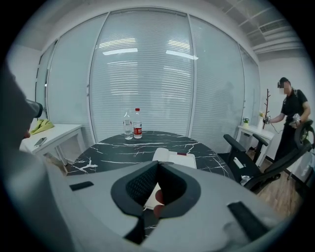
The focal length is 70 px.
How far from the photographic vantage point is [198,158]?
1.132ft

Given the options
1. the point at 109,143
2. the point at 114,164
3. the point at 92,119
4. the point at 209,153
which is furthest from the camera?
the point at 92,119

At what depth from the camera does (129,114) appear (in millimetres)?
498

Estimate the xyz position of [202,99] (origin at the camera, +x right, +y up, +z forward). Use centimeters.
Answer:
(47.9, 26.2, 70.5)

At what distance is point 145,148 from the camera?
42.5 centimetres

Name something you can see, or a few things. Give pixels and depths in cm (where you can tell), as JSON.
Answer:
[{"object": "person", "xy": [290, 118]}, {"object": "telephone", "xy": [174, 158], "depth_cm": 26.2}]

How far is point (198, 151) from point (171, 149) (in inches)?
6.61

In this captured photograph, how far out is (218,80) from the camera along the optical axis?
0.657 m

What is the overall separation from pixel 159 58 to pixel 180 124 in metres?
0.706

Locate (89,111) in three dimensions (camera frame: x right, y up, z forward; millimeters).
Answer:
(-709, 136, 606)

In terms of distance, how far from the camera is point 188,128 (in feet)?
2.563

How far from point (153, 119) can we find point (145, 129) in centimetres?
12.9

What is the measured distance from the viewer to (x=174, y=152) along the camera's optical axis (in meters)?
0.287

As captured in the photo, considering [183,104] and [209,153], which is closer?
[209,153]

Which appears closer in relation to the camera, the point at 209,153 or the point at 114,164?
the point at 114,164

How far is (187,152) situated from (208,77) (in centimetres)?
80.9

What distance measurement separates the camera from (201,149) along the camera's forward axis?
0.430m

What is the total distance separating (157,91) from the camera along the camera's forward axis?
0.659 m
